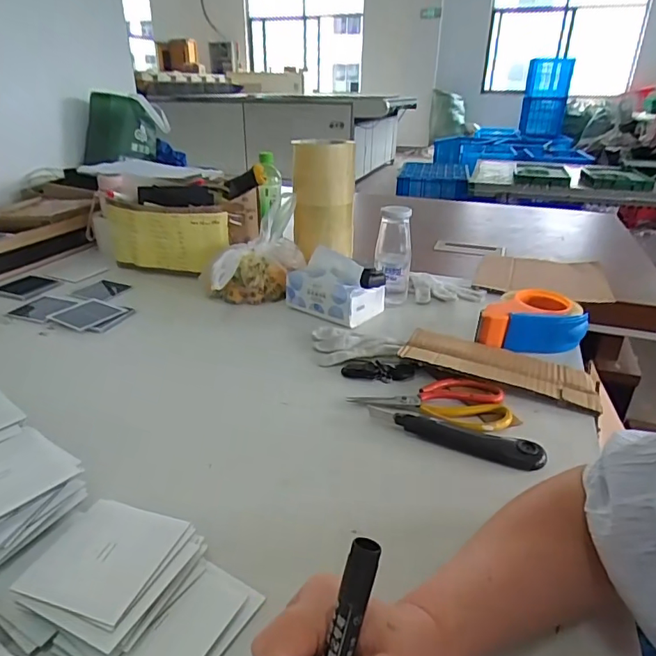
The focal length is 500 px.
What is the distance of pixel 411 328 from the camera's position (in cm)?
78.0

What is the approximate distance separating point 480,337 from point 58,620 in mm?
587

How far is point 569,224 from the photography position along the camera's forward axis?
1446 millimetres

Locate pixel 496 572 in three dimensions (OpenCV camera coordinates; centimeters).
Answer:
(10.6, 15.4, 31.2)

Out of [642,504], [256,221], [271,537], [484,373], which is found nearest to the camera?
[642,504]

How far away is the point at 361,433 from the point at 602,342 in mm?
673

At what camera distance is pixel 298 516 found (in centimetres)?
43.4

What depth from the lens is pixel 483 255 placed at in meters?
1.125

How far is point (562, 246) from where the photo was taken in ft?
4.472

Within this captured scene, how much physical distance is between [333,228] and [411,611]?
728 mm

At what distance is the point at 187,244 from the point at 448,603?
2.522 ft

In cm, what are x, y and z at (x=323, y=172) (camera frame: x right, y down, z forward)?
(-0.8, -28.0, 89.8)

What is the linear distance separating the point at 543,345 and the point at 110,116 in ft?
4.184

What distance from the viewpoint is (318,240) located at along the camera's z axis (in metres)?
0.953

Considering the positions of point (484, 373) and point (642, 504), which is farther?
point (484, 373)

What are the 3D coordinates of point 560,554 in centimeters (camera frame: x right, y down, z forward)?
(16.7, 16.3, 35.7)

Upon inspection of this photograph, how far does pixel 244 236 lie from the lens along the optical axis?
972 mm

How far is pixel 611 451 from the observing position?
348 mm

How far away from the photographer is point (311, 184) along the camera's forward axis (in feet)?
2.933

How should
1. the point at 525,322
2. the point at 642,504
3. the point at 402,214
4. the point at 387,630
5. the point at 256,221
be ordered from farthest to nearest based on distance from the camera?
the point at 256,221 > the point at 402,214 > the point at 525,322 > the point at 642,504 > the point at 387,630

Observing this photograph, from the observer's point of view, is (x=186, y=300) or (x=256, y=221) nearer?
(x=186, y=300)

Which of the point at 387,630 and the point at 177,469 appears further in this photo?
the point at 177,469

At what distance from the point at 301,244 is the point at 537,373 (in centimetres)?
52.5
